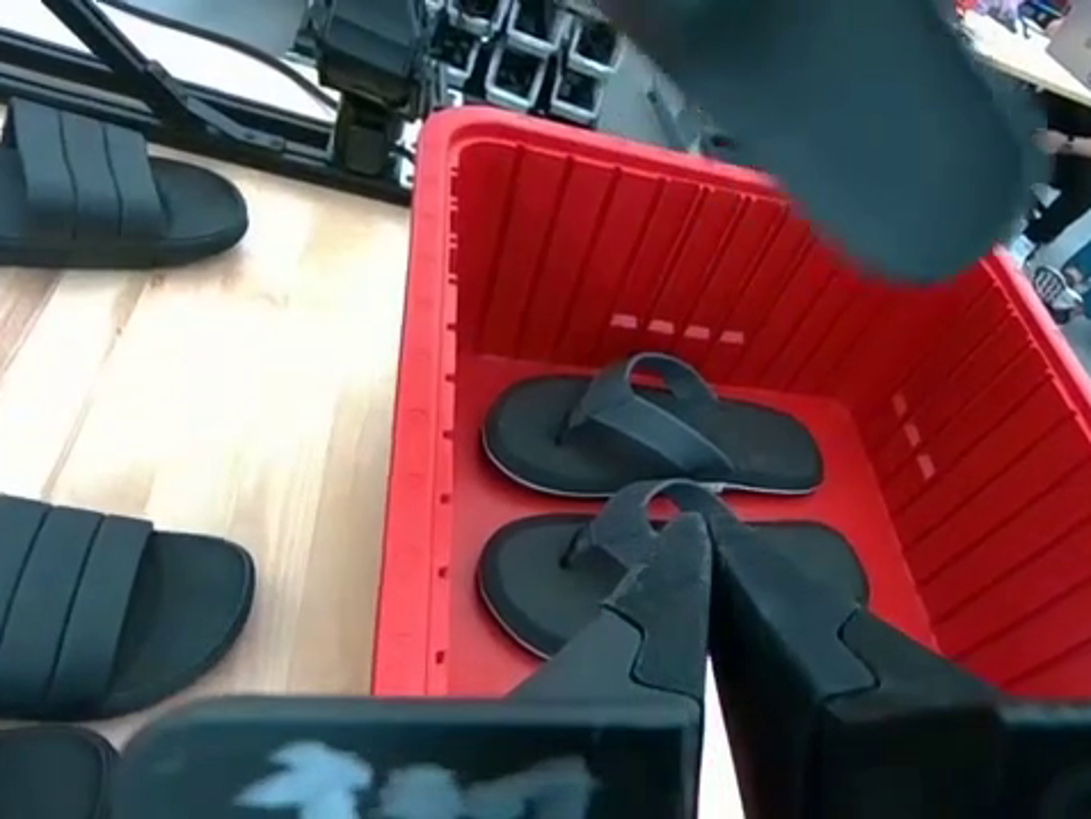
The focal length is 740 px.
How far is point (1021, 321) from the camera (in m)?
0.52
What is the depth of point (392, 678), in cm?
23.6
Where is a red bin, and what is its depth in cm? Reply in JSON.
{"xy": [609, 248], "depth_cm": 53.2}
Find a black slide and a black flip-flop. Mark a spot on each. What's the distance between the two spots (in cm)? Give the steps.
Black slide: pixel (69, 609), depth ≈ 34.1 cm
Black flip-flop: pixel (588, 435), depth ≈ 54.3 cm
Gap in the image plane ≈ 24.5 cm
Depth gap = 54.3 - 34.1 = 20.2 cm
Total distance = √(gap in the image plane² + depth gap²) = √(24.5² + 20.2²) = 31.8 cm
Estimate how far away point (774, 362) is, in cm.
65.6
